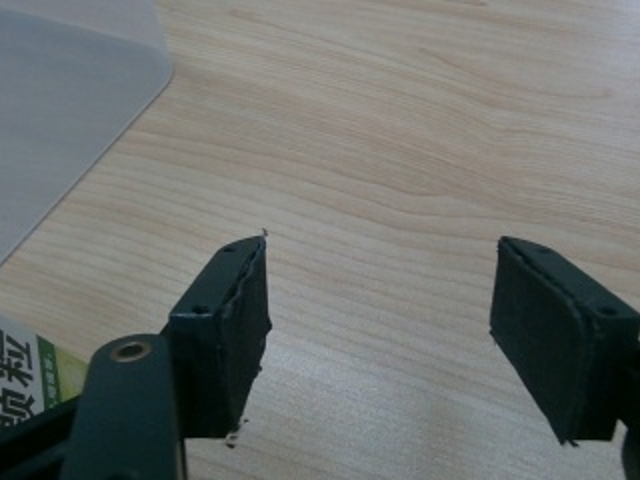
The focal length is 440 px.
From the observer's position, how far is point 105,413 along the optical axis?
0.055 m

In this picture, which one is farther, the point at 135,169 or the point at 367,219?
the point at 135,169

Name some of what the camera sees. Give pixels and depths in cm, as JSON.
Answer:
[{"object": "box", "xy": [9, 121], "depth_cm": 21.6}]

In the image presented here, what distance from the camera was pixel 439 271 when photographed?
16.0 centimetres

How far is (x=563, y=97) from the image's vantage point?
20.8 centimetres

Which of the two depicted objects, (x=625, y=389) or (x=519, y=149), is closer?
(x=625, y=389)

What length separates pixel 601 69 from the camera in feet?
0.715

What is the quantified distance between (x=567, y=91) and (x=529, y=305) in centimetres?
17.3

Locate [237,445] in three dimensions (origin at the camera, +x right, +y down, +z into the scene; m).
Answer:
(-0.025, 0.062, 0.132)

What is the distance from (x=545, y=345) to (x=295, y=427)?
83mm

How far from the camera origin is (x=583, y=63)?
0.724 feet

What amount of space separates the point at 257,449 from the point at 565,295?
9.9 centimetres

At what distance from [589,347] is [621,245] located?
12.1 centimetres

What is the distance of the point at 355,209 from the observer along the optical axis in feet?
0.582

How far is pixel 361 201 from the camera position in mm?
179

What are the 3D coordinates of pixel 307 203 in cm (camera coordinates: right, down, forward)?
(-0.5, -1.5, 18.0)

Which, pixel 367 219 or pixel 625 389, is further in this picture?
pixel 367 219

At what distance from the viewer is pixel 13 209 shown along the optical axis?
0.187 metres
